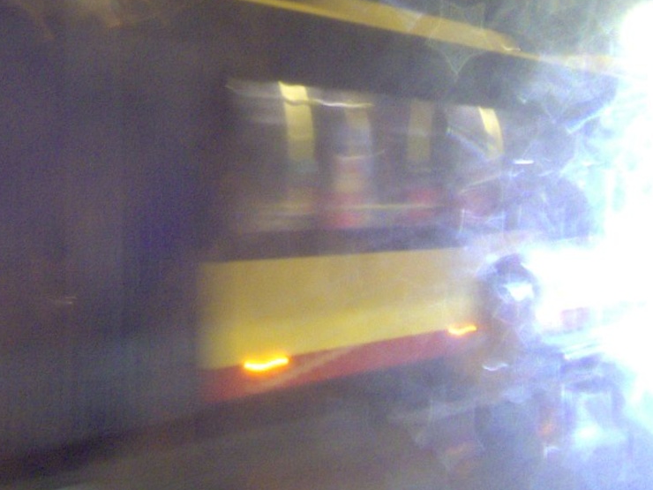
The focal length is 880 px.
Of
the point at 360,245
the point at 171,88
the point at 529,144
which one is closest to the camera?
the point at 171,88

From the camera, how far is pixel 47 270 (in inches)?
179

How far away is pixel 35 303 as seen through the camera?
4565mm

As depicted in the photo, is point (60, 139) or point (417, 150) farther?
point (417, 150)

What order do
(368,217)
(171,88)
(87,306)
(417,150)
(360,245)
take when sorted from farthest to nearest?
(368,217)
(417,150)
(360,245)
(171,88)
(87,306)

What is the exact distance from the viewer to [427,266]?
22.9 ft

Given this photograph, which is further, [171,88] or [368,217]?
[368,217]

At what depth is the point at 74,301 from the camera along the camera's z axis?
469 cm

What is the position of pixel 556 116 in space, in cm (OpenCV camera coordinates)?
(212, -116, 835)

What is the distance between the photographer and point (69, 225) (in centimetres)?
469

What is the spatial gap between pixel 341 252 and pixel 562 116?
3.16 metres

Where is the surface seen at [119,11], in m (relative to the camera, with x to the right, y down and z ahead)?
(-1.19, -1.29, 4.88)

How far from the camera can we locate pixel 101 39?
4.80 metres

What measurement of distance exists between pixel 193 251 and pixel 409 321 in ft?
7.17

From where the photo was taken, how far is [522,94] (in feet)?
26.2

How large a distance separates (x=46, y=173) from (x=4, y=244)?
1.43 ft

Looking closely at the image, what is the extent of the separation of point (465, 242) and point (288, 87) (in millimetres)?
2435

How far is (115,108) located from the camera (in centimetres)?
486

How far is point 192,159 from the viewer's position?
531 centimetres

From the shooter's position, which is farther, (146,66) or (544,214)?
(544,214)

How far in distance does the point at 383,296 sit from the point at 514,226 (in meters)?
1.77

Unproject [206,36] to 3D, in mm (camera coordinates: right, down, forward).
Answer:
(-744, -1241, 5328)

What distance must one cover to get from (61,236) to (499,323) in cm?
468
